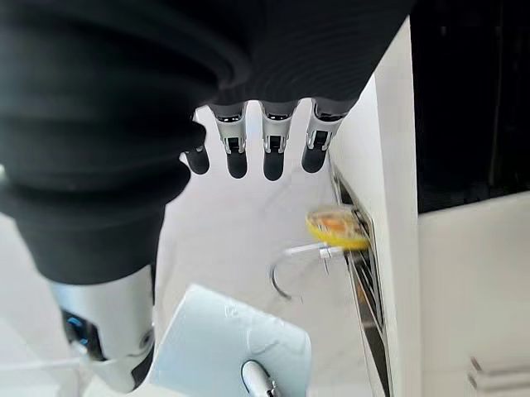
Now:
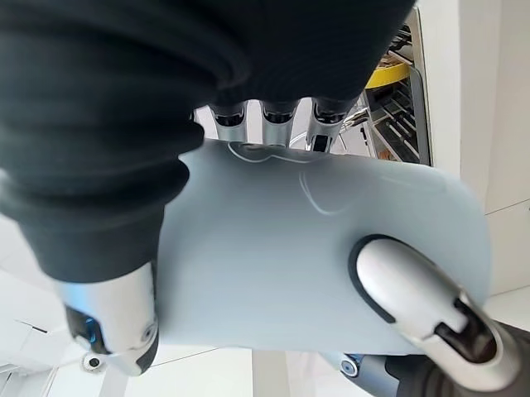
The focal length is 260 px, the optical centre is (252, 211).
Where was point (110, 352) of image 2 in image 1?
on the gripper
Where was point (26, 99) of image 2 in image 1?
on the gripper
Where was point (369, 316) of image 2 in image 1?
out of view
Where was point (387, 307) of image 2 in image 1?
out of view
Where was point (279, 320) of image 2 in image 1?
out of view
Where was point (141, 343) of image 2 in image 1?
on the gripper
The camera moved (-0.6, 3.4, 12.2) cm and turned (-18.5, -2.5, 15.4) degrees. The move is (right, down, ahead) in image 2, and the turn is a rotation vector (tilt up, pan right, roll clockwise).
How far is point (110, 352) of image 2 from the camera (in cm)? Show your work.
Same point in image 1: it moves with the camera, so can't triangulate
Depth ~ 8.1 cm
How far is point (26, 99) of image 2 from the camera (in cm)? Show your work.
Same point in image 1: it moves with the camera, so can't triangulate
Depth ~ 4.4 cm
